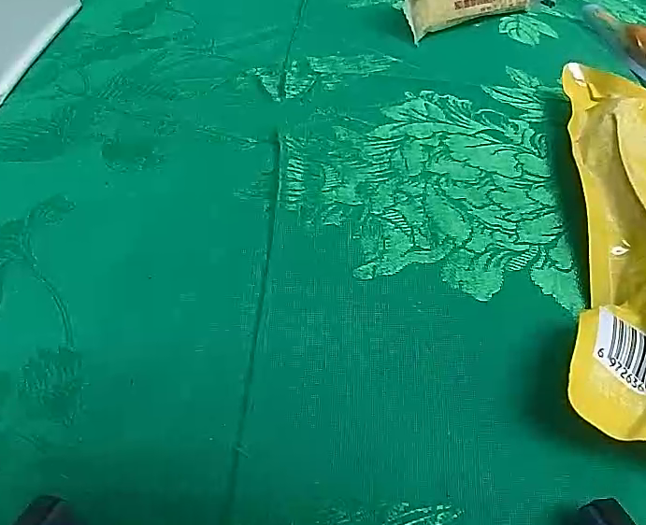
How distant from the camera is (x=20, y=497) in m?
0.11

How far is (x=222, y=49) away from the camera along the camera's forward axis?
0.25 metres

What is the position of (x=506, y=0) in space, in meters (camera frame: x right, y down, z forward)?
(0.097, -0.143, 0.276)

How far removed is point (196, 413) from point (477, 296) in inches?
3.09

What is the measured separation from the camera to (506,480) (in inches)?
4.52

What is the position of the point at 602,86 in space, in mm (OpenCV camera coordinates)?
(112, -74, 207)

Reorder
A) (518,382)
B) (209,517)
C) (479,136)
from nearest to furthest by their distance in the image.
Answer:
1. (209,517)
2. (518,382)
3. (479,136)

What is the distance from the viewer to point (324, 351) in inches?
5.45

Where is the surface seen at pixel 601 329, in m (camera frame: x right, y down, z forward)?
(0.064, 0.014, 0.122)

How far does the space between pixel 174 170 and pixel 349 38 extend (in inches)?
4.70

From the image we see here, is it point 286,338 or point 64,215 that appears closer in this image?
point 286,338

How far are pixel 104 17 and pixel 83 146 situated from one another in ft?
0.46

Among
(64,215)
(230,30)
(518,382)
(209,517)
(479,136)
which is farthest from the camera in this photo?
(230,30)

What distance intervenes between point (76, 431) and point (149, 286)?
4.6cm

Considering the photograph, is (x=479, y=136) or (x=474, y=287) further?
(x=479, y=136)

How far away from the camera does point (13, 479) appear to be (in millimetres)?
113

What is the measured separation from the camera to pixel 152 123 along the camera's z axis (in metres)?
0.21

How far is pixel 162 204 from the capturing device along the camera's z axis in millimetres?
177

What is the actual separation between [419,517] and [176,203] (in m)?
0.12

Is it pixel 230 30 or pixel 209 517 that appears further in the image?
pixel 230 30

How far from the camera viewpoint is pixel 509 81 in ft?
0.77

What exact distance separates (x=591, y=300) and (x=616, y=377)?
3.6 centimetres

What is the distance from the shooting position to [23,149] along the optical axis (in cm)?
20.2
